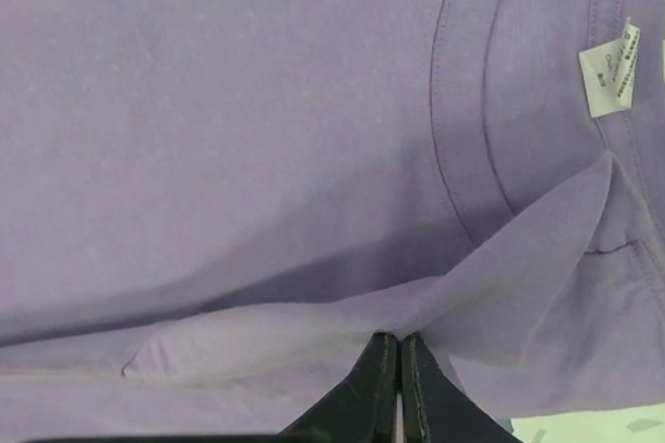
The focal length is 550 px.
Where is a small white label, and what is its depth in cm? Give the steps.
Pixel: (609, 63)
Opposite edges: (581, 65), (634, 71)
Span in pixels = √((634 - 581)² + (71 - 65)²) = 53 px
Actual span ≈ 2.0 cm
Depth = focal length · actual span / span in pixels = 550 · 2.0 / 53 = 20.8 cm
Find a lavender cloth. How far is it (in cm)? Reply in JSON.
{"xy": [239, 154], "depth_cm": 23.8}
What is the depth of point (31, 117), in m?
0.247
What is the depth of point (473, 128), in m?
0.220
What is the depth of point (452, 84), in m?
0.216
